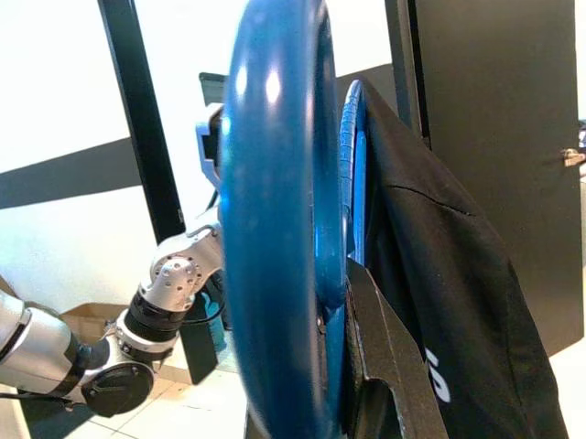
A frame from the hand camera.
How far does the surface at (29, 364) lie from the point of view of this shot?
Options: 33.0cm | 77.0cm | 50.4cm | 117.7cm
33.0cm

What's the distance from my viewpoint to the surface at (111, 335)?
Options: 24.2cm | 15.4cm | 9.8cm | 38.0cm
38.0cm

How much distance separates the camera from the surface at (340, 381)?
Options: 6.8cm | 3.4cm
6.8cm

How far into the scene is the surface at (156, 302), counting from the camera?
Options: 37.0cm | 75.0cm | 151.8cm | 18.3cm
37.0cm

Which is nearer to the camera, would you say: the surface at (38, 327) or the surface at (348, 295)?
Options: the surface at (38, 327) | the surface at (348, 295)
the surface at (348, 295)

